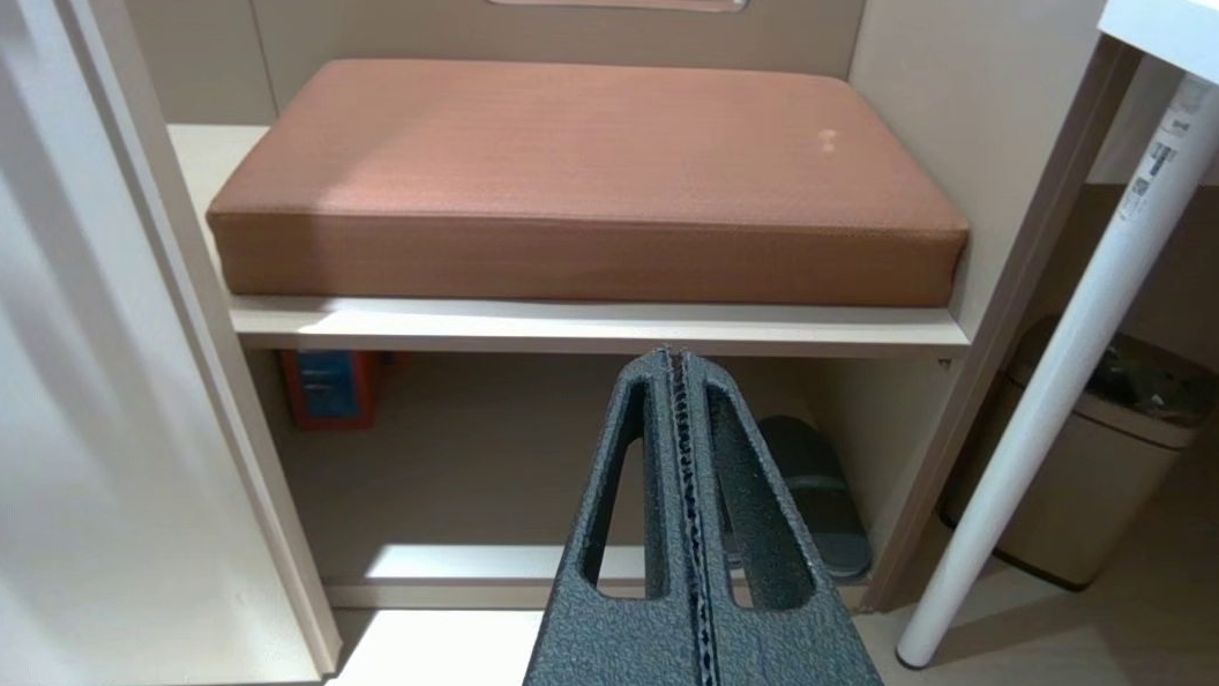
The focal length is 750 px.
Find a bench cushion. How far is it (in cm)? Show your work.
Pixel: (586, 171)
Endpoints: (231, 175), (937, 189)
Apparent size = √((937 - 231)² + (189 - 175)²) = 706 px
Actual size ≈ 68.1 cm
Depth = focal length × actual size / apparent size = 750 × 68.1 / 706 = 72.3 cm
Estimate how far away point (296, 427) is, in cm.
109.1
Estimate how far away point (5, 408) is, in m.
0.586
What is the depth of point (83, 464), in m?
0.629
